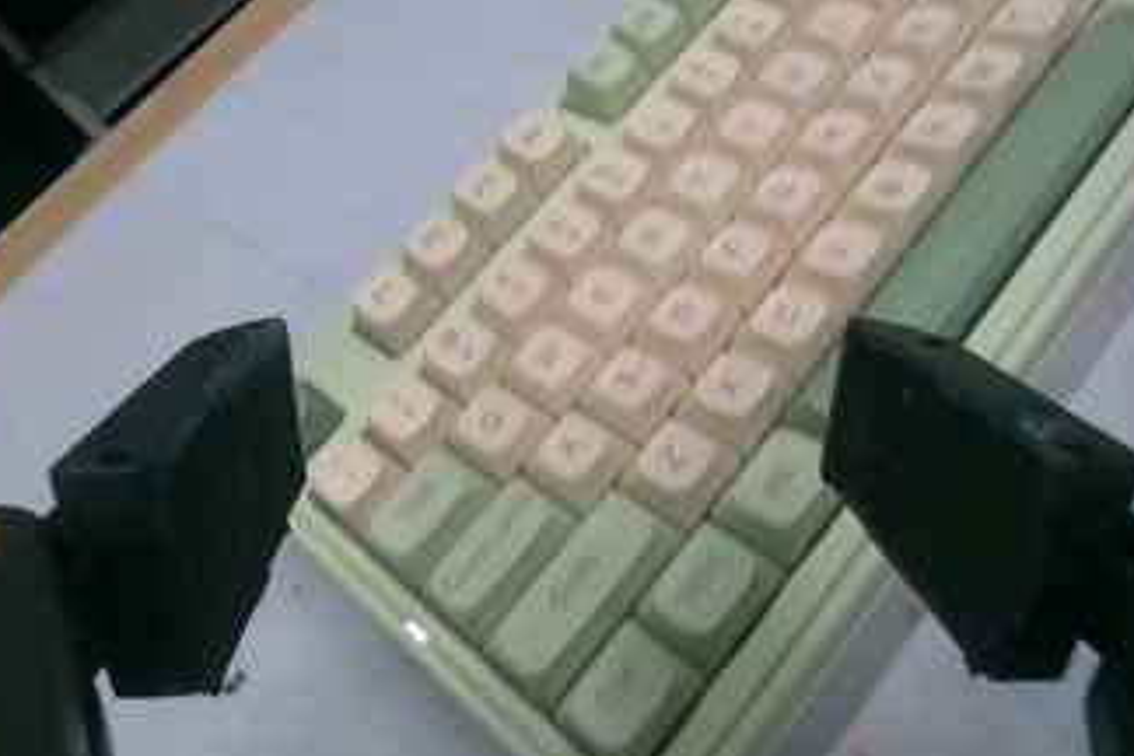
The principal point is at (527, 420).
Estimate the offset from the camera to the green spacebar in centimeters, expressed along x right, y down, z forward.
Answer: (8.1, -2.7, 14.7)
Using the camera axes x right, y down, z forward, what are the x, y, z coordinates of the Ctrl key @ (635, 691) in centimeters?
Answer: (1.8, 4.6, 12.8)
